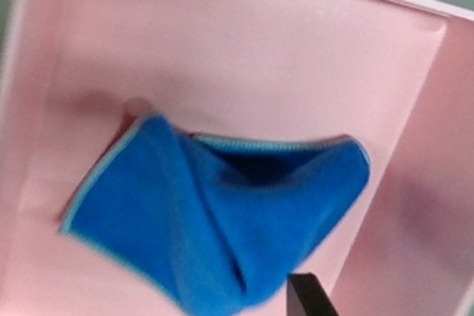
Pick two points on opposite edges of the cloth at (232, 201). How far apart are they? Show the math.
Actual size ≈ 12.5 cm
Endpoints: (127, 133), (310, 252)
Apparent size = √((310 - 127)² + (252 - 133)²) = 218 px
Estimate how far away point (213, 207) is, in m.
0.28
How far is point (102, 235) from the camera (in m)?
0.36
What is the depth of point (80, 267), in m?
0.38
